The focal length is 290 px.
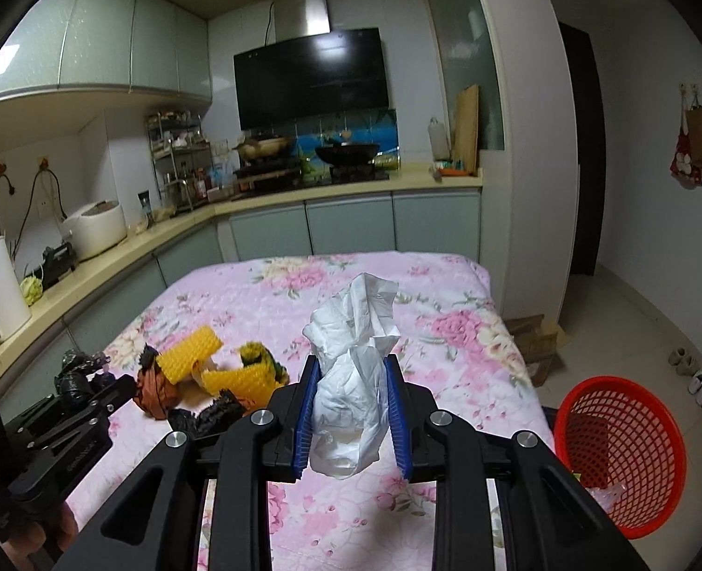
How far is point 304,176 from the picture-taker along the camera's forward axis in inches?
60.28

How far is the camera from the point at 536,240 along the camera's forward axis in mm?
866

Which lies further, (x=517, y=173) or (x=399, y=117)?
(x=399, y=117)

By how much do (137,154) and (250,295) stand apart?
1.243 m

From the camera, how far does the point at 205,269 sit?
624mm

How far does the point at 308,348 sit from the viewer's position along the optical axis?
1.144ft

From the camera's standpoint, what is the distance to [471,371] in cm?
26.6

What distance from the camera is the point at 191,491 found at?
0.050m

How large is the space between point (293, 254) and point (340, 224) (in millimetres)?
250

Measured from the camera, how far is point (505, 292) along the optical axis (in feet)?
3.190

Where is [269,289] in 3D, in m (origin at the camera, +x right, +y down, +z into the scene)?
(-0.147, 0.007, 0.501)

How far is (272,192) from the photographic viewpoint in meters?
1.206

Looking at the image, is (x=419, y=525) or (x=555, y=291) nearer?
(x=419, y=525)

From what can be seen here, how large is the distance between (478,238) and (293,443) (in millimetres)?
1252

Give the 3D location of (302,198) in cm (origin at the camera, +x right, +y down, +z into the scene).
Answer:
(-20.0, -36.3, 114.2)

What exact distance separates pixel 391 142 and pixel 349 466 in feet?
5.497

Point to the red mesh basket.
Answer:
(620, 451)
